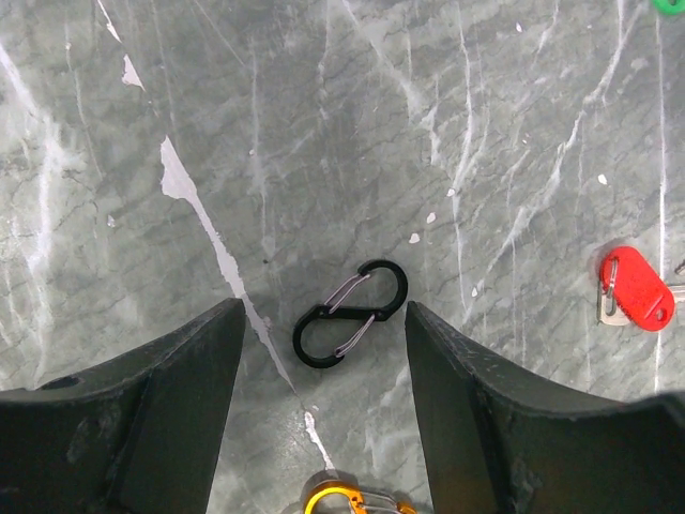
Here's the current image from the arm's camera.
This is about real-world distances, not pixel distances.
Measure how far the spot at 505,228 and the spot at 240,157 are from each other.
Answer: 11.1 cm
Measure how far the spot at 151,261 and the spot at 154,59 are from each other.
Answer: 6.9 cm
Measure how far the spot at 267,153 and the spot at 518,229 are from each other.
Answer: 10.9 cm
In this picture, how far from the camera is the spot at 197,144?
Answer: 14.7 cm
